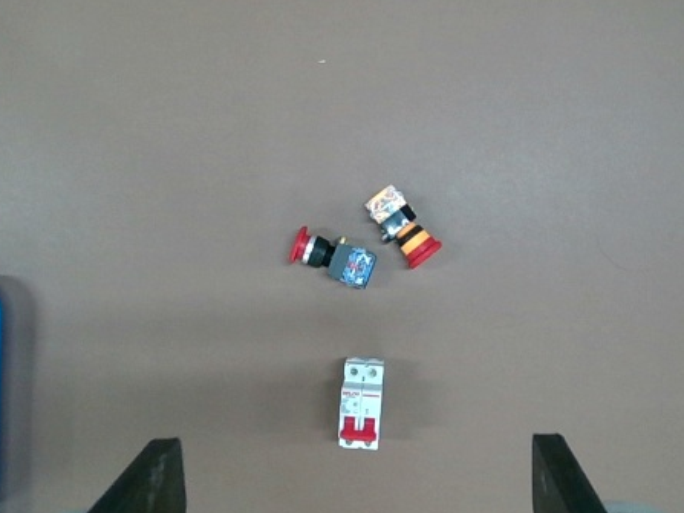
* **est. length of the white breaker:** 0.08 m
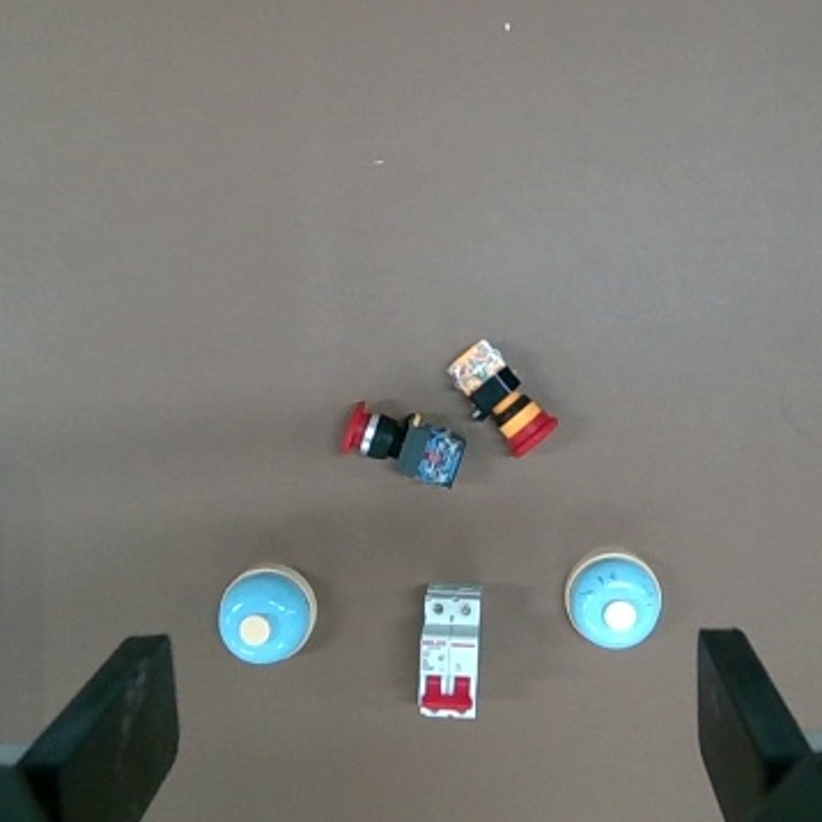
* **est. length of the white circuit breaker:** 0.08 m
